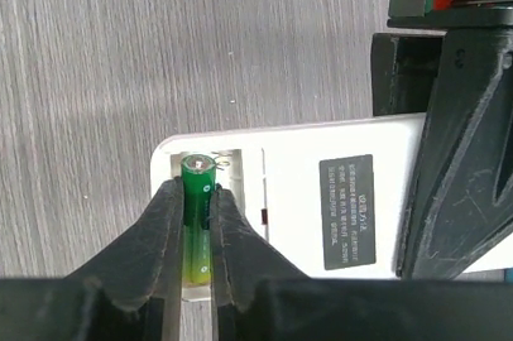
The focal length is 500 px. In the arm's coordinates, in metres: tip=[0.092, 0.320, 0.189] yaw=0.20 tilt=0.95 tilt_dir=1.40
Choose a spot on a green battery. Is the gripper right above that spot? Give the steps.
Green battery: pixel (199, 200)
Going straight down, the gripper lands at: (70, 156)
Offset right in the image ~ -0.008 m, after correcting for the viewing angle (in raw pixels, the point is right of the landing spot)
Offset up in the image ~ 0.001 m
Image right, in the arm's axes = (cos(yaw), sin(yaw)) = (cos(0.20), sin(0.20)) = (0.980, 0.199)
Image up, in the arm's axes = (-sin(yaw), cos(yaw)) = (-0.199, 0.980)
Move = offset right * image right + offset up * image up = -0.008 * (0.980, 0.199) + 0.001 * (-0.199, 0.980) = (-0.008, -0.001) m
Goal = tip + move = (0.092, 0.320) + (-0.008, -0.001) = (0.084, 0.319) m
Distance to move = sqrt((-0.008)**2 + (-0.001)**2) = 0.008 m
Lined up (within 0.02 m)? 0.008 < 0.02, so yes
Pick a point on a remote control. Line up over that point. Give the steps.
Remote control: pixel (343, 210)
Going straight down, the gripper lands at: (70, 156)
Offset right in the image ~ 0.041 m
Offset up in the image ~ -0.005 m
Image right, in the arm's axes = (cos(yaw), sin(yaw)) = (cos(0.20), sin(0.20)) = (0.980, 0.199)
Image up, in the arm's axes = (-sin(yaw), cos(yaw)) = (-0.199, 0.980)
Move = offset right * image right + offset up * image up = 0.041 * (0.980, 0.199) + (-0.005) * (-0.199, 0.980) = (0.041, 0.003) m
Goal = tip + move = (0.092, 0.320) + (0.041, 0.003) = (0.133, 0.323) m
Distance to move = sqrt(0.041**2 + 0.003**2) = 0.041 m
Already lined up (within 0.02 m)? 0.041 >= 0.02, so no
